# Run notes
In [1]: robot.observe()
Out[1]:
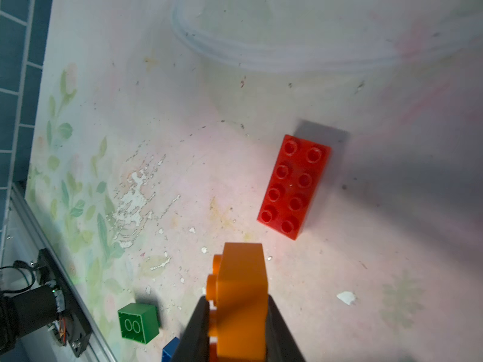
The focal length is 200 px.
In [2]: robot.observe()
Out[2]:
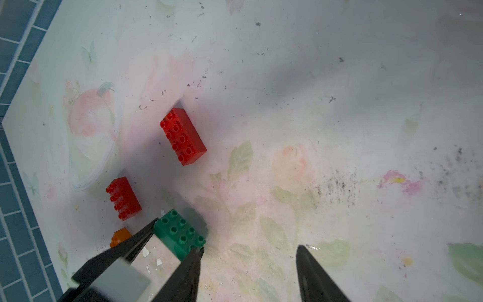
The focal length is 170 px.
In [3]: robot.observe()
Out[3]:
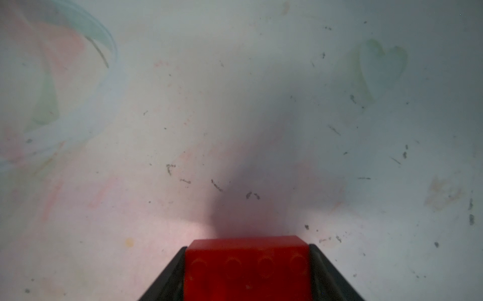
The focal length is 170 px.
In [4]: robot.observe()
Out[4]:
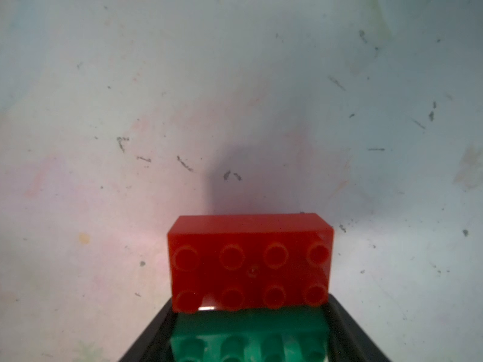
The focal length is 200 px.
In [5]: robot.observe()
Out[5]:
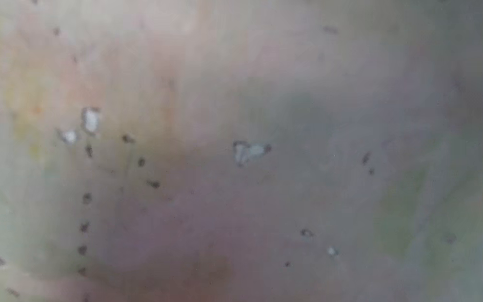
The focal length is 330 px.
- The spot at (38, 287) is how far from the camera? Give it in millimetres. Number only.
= 66
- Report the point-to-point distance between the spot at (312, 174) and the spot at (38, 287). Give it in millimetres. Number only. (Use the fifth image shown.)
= 65
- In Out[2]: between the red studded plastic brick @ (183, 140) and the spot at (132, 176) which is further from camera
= spot at (132, 176)
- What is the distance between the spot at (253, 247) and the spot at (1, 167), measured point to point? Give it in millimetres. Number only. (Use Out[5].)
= 53
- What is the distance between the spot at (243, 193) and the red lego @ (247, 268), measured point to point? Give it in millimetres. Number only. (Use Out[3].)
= 44
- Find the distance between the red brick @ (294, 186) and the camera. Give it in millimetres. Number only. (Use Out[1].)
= 144
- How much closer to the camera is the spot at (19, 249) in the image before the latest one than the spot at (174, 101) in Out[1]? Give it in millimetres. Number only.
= 104
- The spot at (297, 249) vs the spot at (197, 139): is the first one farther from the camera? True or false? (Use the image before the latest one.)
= False.
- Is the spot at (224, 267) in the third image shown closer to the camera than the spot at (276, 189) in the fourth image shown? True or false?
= True.
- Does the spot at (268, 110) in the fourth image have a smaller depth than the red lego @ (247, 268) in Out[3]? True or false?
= False.
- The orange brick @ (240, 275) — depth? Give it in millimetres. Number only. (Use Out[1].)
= 77
